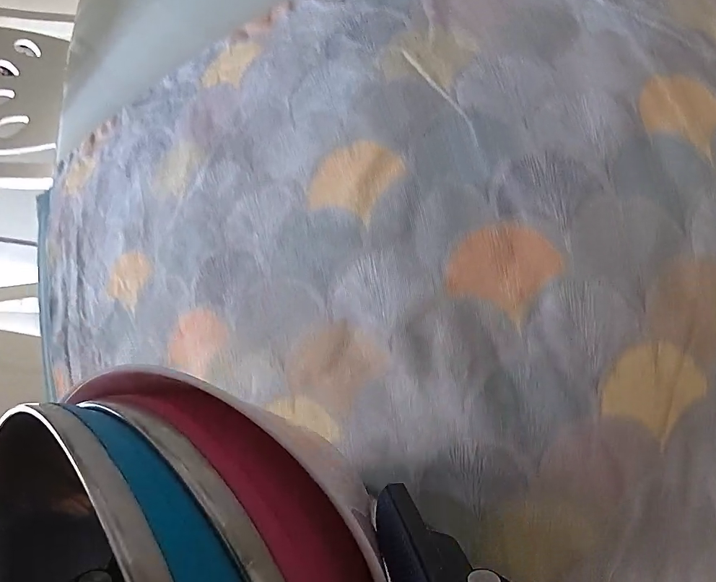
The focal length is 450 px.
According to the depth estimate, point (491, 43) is 22.4 centimetres from the camera.
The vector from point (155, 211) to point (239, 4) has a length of 19.7 centimetres.
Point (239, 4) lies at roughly 32.0 centimetres from the camera.
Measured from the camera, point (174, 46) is 35.0 centimetres away.
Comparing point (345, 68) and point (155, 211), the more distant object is point (155, 211).
